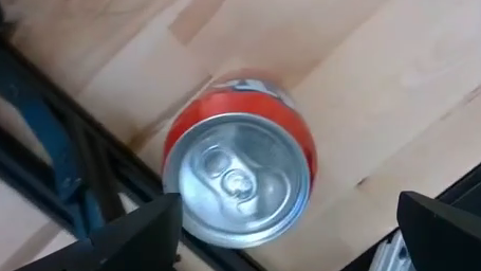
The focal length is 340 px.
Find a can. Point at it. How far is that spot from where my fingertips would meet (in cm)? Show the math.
Where the fingertips would meet: pixel (293, 209), depth ≈ 11.0 cm
Can: pixel (240, 149), depth ≈ 12.1 cm
Forward = object depth - fingertip depth = 12.1 - 11.0 = 1.1 cm
Right of the fingertips ≈ -1.8 cm
Down from the fingertips ≈ -1.9 cm
Total distance = √(forward² + right² + down²) = √(1.1² + (-1.8)² + (-1.9)²) = 2.8 cm
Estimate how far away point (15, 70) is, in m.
0.217
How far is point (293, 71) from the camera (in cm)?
23.4
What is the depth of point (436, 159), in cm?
25.4
